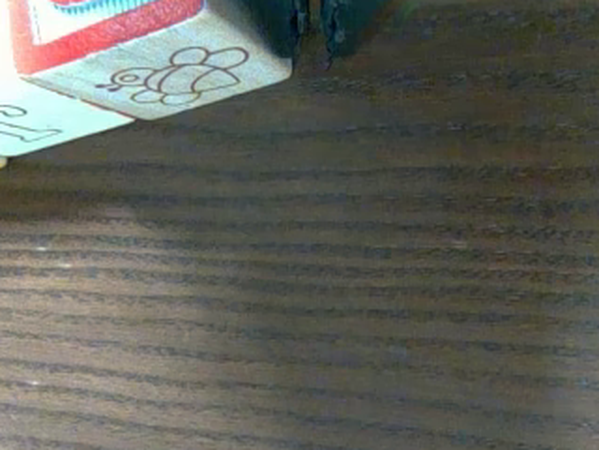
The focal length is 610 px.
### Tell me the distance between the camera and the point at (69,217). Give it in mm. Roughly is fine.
116 mm

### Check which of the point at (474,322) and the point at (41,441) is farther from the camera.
the point at (41,441)

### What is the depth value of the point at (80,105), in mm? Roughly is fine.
99 mm

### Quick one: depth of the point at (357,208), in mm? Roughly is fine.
97 mm

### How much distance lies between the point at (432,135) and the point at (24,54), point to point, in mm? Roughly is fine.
60 mm

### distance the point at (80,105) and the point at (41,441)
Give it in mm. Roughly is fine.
66 mm

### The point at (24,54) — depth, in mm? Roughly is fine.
85 mm

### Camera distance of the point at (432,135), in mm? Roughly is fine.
93 mm

